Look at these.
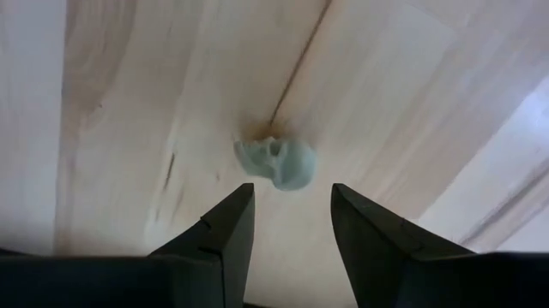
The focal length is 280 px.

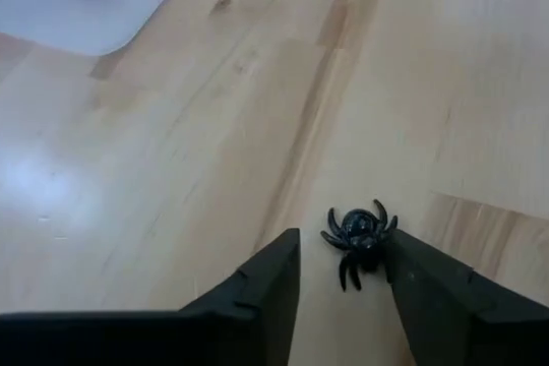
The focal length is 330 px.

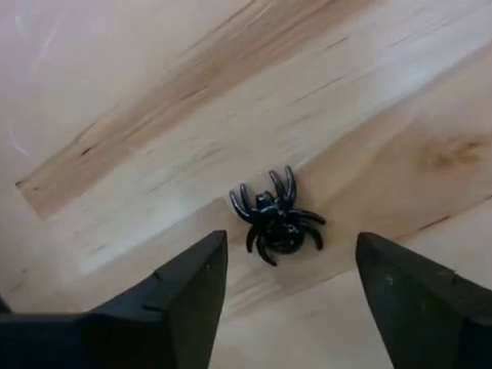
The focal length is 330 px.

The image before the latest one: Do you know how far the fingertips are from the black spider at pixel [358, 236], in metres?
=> approximately 0.009 m
